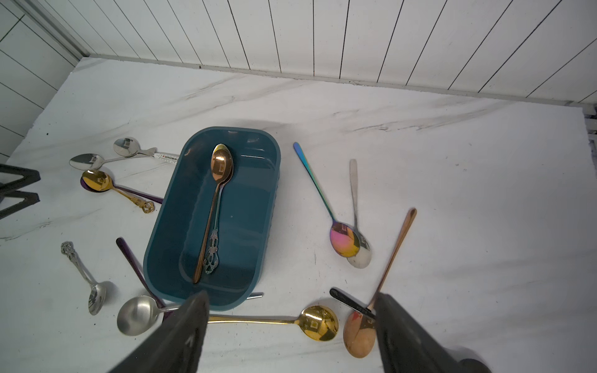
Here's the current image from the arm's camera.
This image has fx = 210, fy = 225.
### distance camera point 322,126
A. 25.8 inches B. 9.7 inches C. 6.0 inches D. 15.8 inches
D

### Is point 442,156 nearer the camera than point 353,64 is?
A. Yes B. No
A

### Find the distance between point 245,294 and the camera.
A. 2.6 inches B. 5.2 inches C. 1.3 inches D. 10.1 inches
D

### Point 221,44 — depth?
A. 7.8 inches B. 18.1 inches C. 11.9 inches D. 27.5 inches
B

### I'd like to know the distance between point 310,117 and point 251,155.
A. 2.7 inches B. 5.4 inches
B

